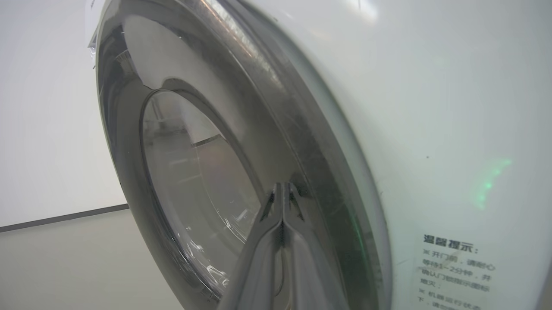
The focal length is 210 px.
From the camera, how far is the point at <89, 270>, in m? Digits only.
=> 0.861
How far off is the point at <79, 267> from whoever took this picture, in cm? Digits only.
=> 88.3
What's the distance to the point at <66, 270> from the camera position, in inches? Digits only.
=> 34.1
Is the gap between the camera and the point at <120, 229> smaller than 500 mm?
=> No
